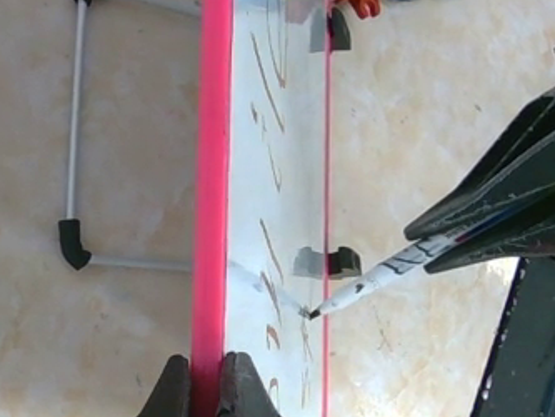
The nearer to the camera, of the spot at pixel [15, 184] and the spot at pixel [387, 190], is the spot at pixel [15, 184].
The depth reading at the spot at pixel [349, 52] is 19 inches.
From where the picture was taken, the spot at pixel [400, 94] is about 20 inches away.
